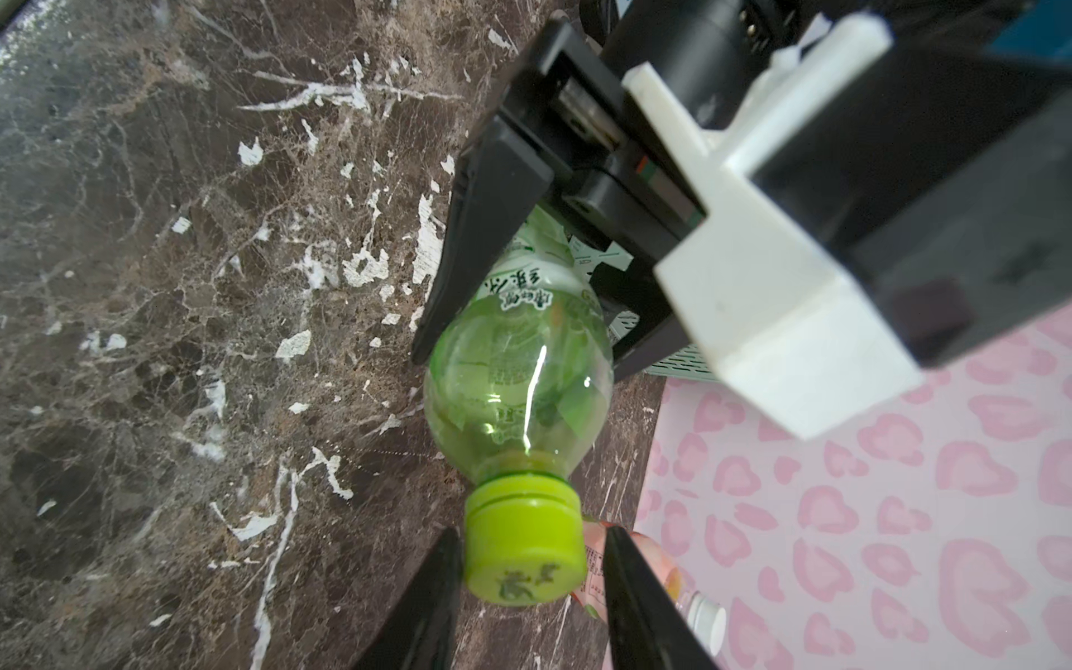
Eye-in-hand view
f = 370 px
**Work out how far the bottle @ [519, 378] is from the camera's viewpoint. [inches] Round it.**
Its depth is about 4 inches.

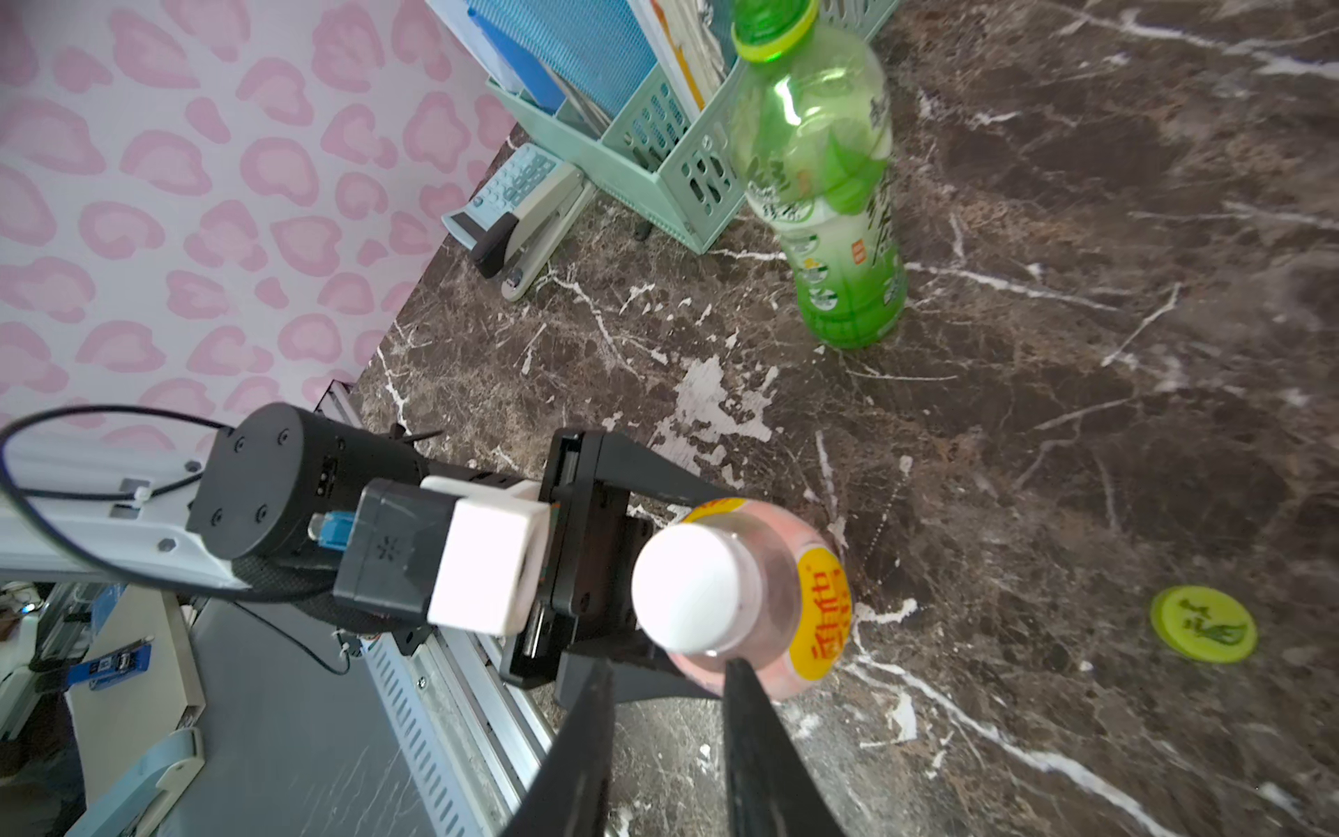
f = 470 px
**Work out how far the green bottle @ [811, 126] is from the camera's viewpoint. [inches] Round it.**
Its depth is about 7 inches.

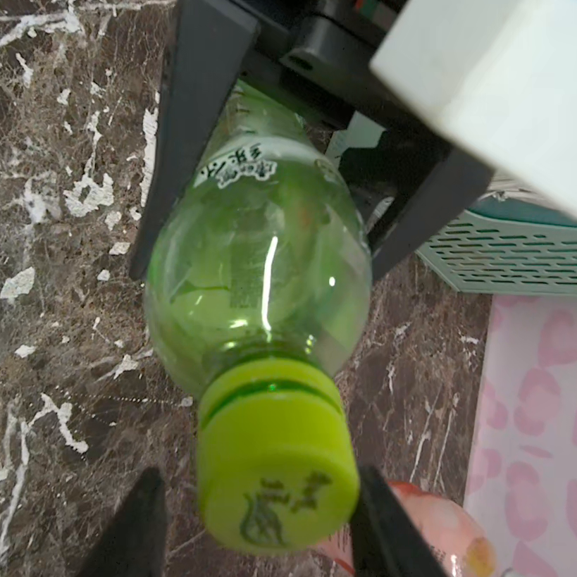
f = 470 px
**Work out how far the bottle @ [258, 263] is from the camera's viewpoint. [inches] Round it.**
Its depth is about 4 inches.

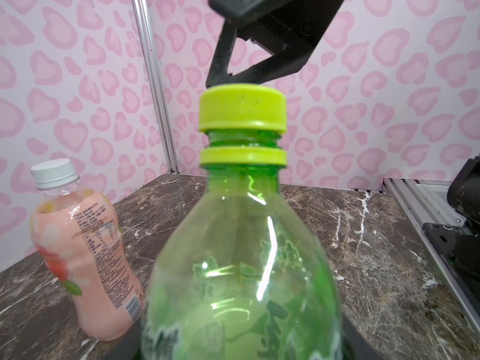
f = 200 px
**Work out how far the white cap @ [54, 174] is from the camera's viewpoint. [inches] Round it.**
Its depth is about 7 inches.

